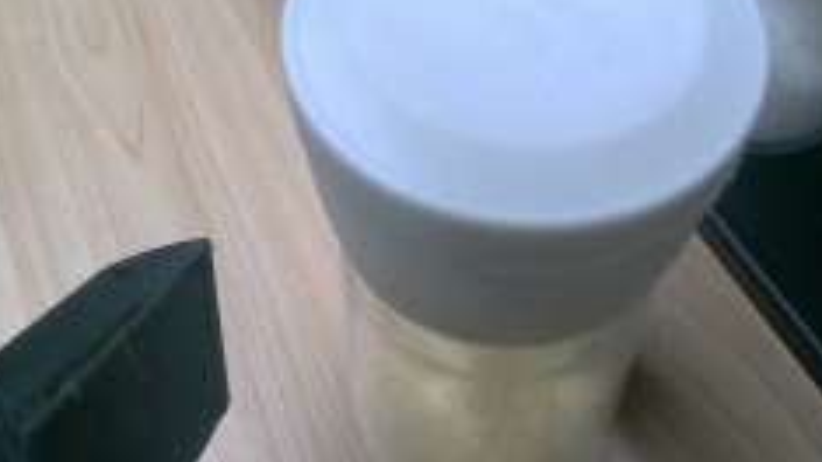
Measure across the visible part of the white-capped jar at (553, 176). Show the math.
Real span: about 4.8 cm
Endpoints: (335, 224), (745, 135)
Span in the image = sqrt((745 - 335)^2 + (224 - 135)^2) = 420 px
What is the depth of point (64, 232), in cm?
21.9
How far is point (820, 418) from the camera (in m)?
0.201
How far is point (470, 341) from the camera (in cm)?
10.2
